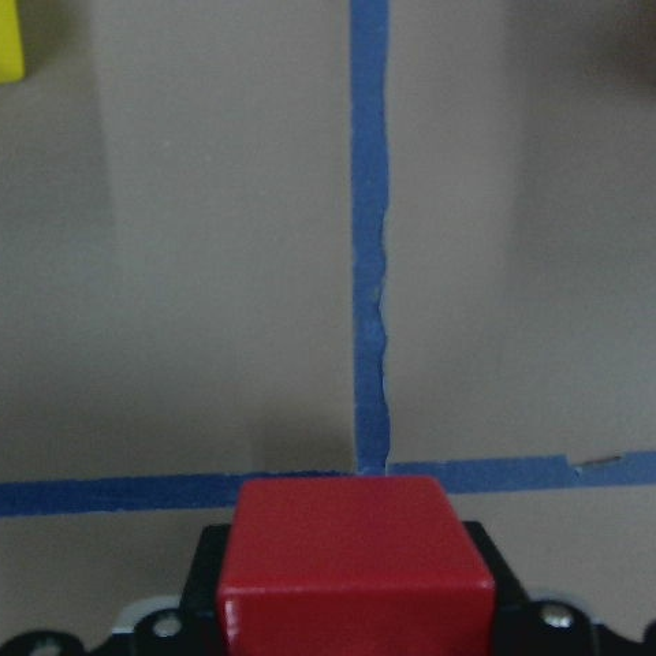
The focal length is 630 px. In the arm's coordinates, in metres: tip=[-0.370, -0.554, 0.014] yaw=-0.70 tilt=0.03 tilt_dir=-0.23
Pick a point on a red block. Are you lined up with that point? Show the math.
Red block: at (343, 566)
Going straight down, the gripper lands at: (333, 528)
Gap right in the image ≈ -0.003 m
Gap up in the image ≈ 0.019 m (as if seen from straight overhead; perspective puts the point's pixel below the landing spot)
Image right, in the arm's axes = (cos(yaw), sin(yaw)) = (cos(-0.70), sin(-0.70)) = (0.765, -0.644)
Image up, in the arm's axes = (-sin(yaw), cos(yaw)) = (0.644, 0.765)
Move = gap right × image right + gap up × image up = -0.003 × (0.765, -0.644) + 0.019 × (0.644, 0.765) = (0.010, 0.016) m
Goal = tip + move = (-0.370, -0.554) + (0.010, 0.016) = (-0.360, -0.538) m
Length of the move = √(0.010² + 0.016²) = 0.019 m
Lined up (within 0.02 m)? 0.019 < 0.02, so yes
